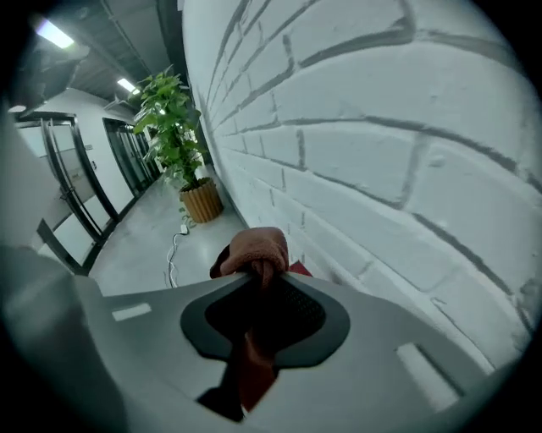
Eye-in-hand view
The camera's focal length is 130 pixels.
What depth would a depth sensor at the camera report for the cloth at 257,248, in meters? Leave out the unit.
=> 0.102
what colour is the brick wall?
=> The brick wall is white.
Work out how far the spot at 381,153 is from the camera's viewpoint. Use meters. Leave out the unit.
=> 0.070
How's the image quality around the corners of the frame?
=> The corners are blacked out by heavy fisheye vignetting.
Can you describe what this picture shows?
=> A fisheye view of an indoor corridor with a white brick wall on the right, a leafy potted plant, glass doors on the left, and a gripper with brownish-red cloth at its jaws in the foreground.
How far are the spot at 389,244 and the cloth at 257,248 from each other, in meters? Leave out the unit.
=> 0.118
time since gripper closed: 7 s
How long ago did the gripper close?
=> 7 s ago
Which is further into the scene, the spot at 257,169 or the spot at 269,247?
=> spot at 257,169
